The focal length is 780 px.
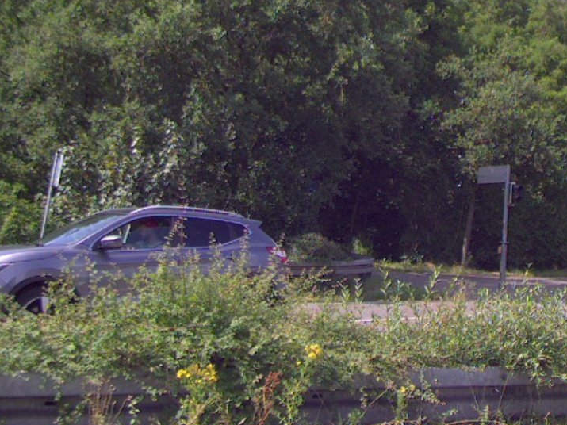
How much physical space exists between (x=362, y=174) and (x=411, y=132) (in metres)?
6.07

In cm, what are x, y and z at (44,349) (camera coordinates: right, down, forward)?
(-101, 56, 338)

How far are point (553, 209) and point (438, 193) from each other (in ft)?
14.0

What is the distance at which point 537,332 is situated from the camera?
15.2 ft

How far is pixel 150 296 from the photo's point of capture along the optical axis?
3.82 metres

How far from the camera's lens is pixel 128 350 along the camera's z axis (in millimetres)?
3609

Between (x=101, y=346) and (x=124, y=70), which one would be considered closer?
(x=101, y=346)

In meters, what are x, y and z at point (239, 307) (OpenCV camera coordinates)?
(-0.22, 0.45, 3.91)

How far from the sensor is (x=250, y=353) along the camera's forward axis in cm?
367

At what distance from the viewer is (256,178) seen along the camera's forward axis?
19.4 meters

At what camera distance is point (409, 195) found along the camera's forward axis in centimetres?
2739

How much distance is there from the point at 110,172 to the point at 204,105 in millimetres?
2814

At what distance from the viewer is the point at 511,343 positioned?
4689mm

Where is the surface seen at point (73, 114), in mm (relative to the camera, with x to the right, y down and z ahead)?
(-5485, -2457, 21187)

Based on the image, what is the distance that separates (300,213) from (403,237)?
9.62 m

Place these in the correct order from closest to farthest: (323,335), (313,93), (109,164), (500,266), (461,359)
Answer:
(323,335), (461,359), (109,164), (313,93), (500,266)

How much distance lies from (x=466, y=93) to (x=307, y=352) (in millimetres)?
22659

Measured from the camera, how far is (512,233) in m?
27.3

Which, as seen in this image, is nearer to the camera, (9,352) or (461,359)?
(9,352)

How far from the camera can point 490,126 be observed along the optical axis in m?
26.0

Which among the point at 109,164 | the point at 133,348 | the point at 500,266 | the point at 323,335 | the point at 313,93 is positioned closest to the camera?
the point at 133,348

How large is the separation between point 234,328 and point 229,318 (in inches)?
2.3

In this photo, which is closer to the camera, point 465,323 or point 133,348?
point 133,348
